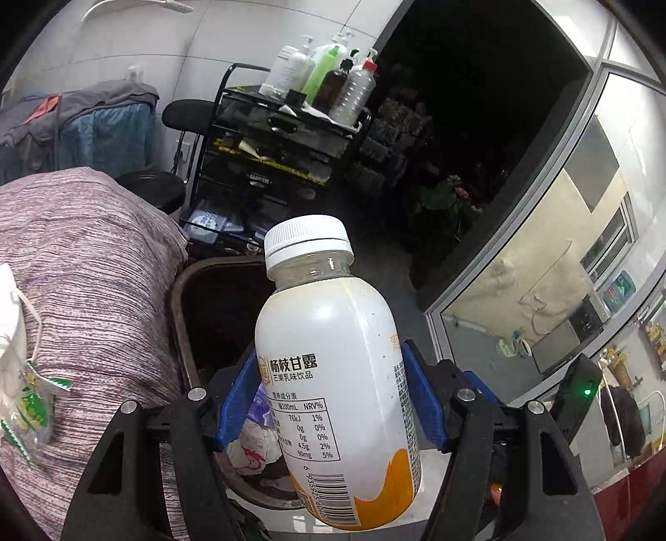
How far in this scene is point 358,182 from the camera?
2636 mm

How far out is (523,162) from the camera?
988 mm

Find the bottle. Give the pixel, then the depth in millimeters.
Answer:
(333, 375), 82 millimeters

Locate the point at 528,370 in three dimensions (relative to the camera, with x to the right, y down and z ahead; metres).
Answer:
(1.653, 0.776, 1.615)

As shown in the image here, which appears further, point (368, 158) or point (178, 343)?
point (368, 158)

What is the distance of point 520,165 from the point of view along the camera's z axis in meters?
1.01

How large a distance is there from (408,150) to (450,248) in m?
1.37

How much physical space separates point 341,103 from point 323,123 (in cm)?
8.0

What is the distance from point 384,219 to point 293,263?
2.57 m

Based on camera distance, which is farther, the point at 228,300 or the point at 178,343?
the point at 228,300

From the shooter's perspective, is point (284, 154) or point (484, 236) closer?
point (284, 154)

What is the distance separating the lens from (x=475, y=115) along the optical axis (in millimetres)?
2118

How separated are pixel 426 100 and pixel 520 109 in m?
1.23

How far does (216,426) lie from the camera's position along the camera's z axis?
0.06 meters

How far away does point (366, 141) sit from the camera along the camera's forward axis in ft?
7.81

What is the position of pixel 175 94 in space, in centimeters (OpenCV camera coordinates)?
(-68.8, -80.6, 72.8)

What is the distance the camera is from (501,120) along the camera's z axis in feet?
6.82

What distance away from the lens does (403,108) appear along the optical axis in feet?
6.88
